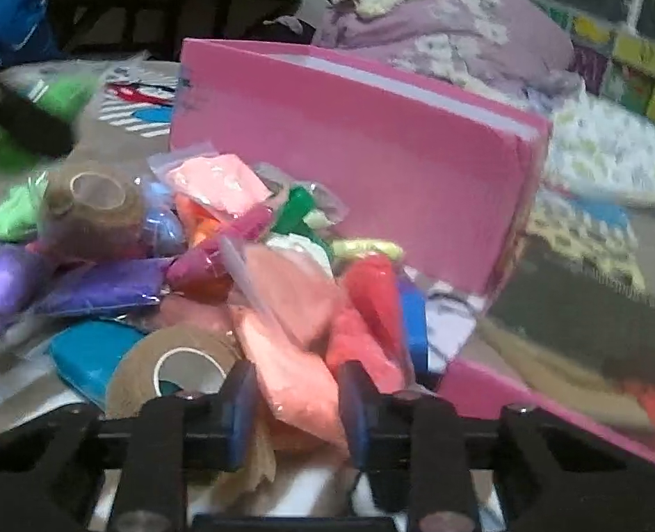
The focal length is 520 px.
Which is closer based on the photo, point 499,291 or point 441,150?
point 499,291

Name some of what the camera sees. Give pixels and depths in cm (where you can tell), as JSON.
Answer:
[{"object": "salmon-pink clay bag", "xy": [292, 361]}, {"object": "tan tape roll", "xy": [166, 361], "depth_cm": 16.9}, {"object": "pink box", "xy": [363, 152], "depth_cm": 34.3}]

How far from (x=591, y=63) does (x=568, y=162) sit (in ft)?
3.346

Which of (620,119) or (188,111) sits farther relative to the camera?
(620,119)

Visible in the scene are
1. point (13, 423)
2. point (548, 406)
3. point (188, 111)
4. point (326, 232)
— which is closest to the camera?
point (13, 423)

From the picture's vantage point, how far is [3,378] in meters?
0.178

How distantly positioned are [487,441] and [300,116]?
0.306m

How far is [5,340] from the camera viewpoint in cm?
19.4

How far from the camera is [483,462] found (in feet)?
0.288

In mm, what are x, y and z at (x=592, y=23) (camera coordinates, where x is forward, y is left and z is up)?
(1459, -919, 815)

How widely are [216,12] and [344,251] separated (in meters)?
2.170

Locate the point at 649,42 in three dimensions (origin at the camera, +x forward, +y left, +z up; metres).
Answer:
(1.380, -1.102, 0.738)

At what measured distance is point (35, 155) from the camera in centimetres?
14.2

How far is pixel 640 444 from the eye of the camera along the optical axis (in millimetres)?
184

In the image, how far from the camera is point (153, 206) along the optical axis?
254mm

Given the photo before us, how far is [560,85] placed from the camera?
124.7cm

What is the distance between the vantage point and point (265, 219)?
24.4 centimetres

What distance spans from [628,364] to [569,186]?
61.0cm
